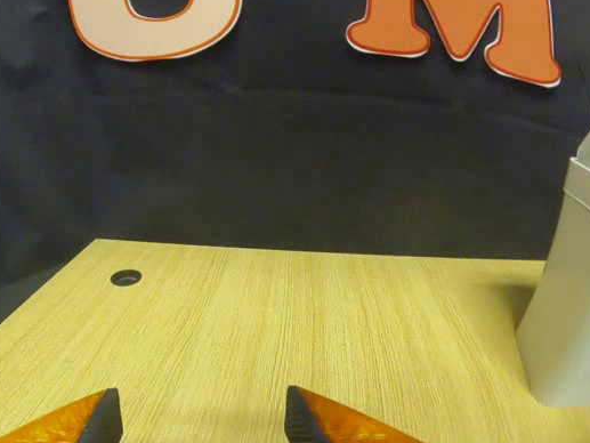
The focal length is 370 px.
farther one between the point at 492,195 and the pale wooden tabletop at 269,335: the point at 492,195
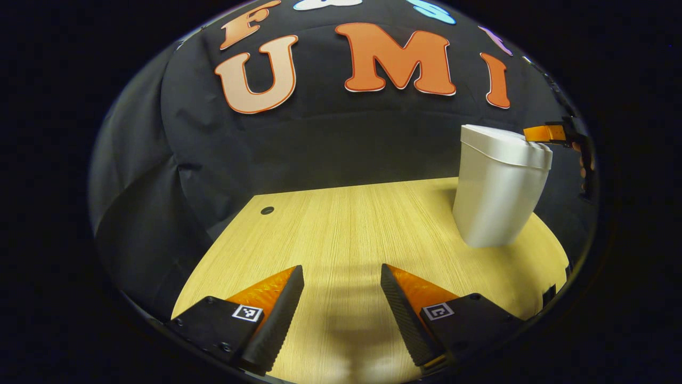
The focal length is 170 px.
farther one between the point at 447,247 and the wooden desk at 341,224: the wooden desk at 341,224
